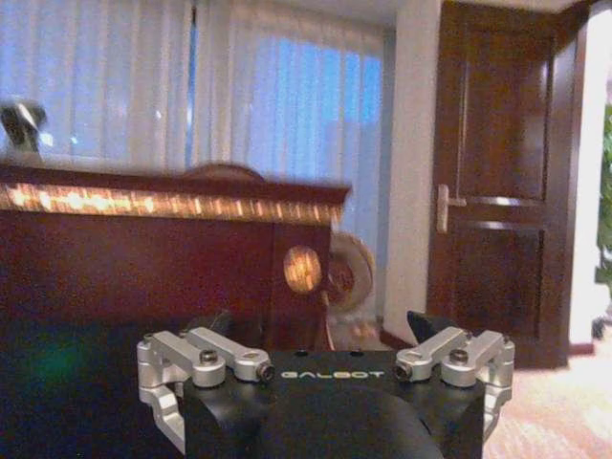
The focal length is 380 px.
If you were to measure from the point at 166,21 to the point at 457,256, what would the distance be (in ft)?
7.33

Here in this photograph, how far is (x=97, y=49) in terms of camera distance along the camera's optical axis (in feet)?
7.34

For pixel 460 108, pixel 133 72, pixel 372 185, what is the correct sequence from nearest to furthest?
1. pixel 460 108
2. pixel 133 72
3. pixel 372 185

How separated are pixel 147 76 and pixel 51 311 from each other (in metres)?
2.31

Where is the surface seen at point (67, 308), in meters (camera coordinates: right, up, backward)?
(-0.239, -0.079, -0.378)

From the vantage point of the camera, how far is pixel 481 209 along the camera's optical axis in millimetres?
1882

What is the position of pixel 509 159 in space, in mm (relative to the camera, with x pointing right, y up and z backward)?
(1061, 370, -1900)

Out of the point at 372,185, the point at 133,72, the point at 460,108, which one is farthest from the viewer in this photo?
the point at 372,185

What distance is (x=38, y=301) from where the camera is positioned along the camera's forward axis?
367mm

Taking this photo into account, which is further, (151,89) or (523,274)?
(151,89)

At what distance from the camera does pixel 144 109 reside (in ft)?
7.55

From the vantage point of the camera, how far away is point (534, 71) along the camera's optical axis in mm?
1892

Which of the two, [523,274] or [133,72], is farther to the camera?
[133,72]

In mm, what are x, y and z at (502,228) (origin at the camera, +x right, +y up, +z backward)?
(1025, 17, -1898)

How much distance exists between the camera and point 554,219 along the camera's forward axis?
6.232 feet

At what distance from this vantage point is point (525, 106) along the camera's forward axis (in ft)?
6.21

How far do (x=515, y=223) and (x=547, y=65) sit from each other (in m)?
0.82

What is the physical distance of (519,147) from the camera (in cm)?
189.4

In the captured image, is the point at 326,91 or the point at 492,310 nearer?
the point at 492,310

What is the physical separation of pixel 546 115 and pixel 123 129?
237.3 centimetres

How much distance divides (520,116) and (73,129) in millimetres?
2500

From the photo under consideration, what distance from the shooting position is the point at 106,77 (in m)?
2.25

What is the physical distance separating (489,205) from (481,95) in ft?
1.83
